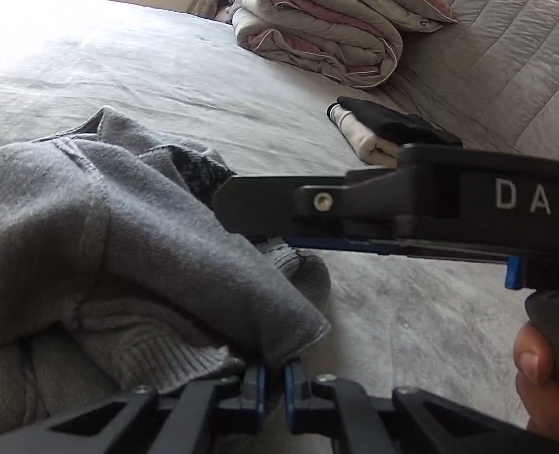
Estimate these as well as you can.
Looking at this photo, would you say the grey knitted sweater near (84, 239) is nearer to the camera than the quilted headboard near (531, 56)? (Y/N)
Y.
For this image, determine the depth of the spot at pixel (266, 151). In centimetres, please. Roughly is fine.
44 cm.
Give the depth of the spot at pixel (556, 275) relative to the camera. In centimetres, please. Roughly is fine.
10 cm.
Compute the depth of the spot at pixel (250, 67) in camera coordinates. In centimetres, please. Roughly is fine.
78 cm.
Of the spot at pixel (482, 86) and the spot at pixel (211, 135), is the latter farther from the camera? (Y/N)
N.
